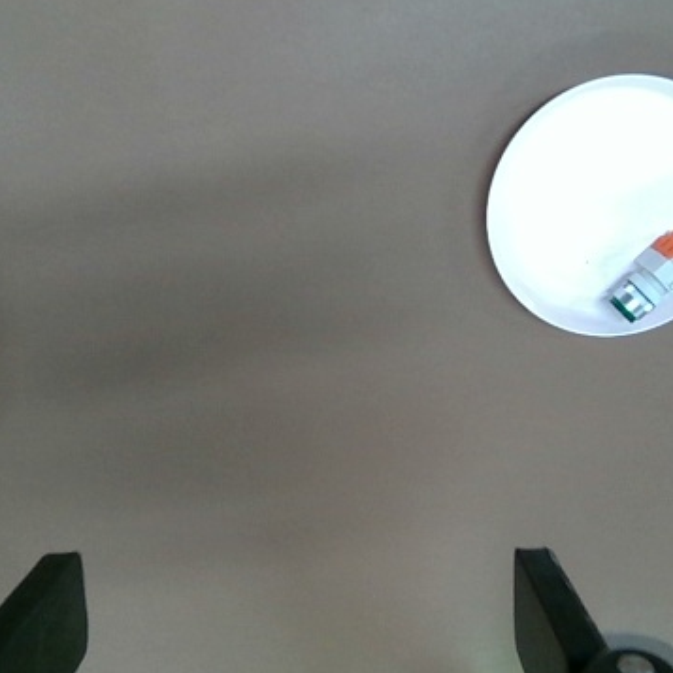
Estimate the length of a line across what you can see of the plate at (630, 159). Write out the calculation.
True span ~ 18.3 cm
Edge pixels: (620, 76), (620, 334)
Span in the image = 334 - 76 = 258 px
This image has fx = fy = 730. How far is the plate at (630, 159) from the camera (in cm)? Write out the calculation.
Depth = focal length * true span / span in the image = 730 * 18.3 / 258 = 51.8 cm
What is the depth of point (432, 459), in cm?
58.6
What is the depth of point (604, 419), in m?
0.574
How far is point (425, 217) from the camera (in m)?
0.527
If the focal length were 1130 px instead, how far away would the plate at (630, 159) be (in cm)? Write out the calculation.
Depth = focal length * true span / span in the image = 1130 * 18.3 / 258 = 80.2 cm
